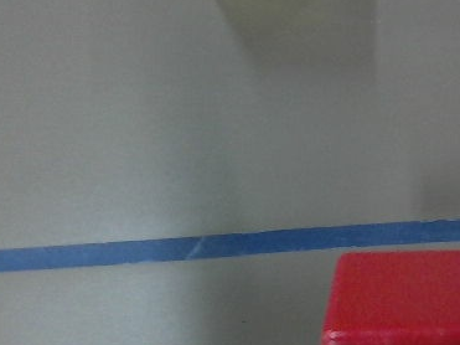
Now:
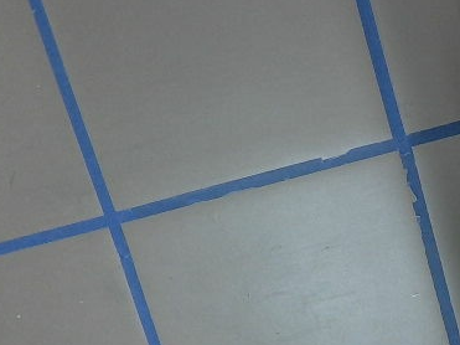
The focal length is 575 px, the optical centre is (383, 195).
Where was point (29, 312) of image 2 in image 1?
out of view
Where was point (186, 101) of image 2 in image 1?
out of view
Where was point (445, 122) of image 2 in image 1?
[40, 243]
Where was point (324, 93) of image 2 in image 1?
out of view
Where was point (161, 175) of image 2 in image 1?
out of view
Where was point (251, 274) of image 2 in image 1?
out of view
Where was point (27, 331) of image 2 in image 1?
out of view
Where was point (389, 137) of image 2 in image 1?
out of view
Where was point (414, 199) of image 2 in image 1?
out of view
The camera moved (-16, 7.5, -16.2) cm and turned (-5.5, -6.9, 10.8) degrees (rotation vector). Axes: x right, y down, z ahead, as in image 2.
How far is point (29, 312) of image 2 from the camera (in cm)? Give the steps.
Match in image 1: out of view, so can't triangulate
Estimated depth ≈ 47.5 cm
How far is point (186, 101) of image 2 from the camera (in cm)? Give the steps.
Match in image 1: out of view, so can't triangulate
Estimated depth ≈ 43.7 cm
